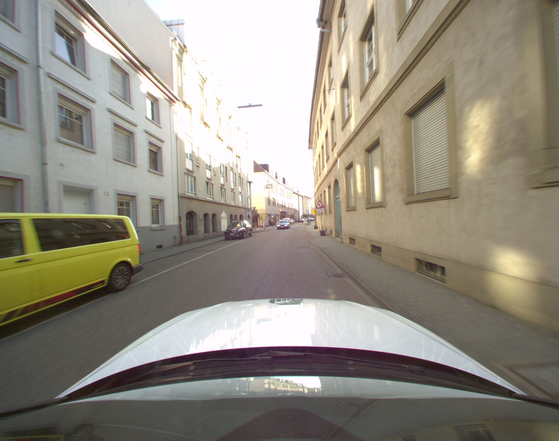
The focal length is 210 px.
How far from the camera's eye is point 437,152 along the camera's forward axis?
444 cm

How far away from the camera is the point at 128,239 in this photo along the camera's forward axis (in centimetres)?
550

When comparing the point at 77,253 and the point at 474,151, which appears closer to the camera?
the point at 474,151

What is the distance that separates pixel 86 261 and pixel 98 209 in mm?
5499

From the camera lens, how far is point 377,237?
7.27m

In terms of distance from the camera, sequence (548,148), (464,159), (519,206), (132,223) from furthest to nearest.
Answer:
(132,223), (464,159), (519,206), (548,148)

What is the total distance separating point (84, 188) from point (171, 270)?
4.71 meters

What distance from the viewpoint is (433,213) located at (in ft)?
14.4

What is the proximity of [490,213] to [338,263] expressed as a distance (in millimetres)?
4340

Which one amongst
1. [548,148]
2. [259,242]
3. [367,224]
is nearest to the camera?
[548,148]

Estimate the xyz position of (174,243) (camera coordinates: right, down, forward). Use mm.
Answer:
(-7070, 1560, 13524)

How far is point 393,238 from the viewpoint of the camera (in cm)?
615

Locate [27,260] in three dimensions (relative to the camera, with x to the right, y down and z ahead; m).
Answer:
(-4.02, 0.64, 3.28)

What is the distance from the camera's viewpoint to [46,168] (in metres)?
6.61

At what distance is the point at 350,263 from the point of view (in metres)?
6.53

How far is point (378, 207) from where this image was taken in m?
7.02

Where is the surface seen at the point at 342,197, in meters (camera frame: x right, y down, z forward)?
(3.28, -1.22, 11.67)

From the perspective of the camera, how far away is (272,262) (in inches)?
297

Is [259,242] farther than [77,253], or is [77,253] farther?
[259,242]

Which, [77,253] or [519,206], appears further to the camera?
[77,253]

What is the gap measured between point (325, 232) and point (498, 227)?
56.1ft

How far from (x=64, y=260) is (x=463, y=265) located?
7182 millimetres

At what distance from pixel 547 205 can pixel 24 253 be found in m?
7.28
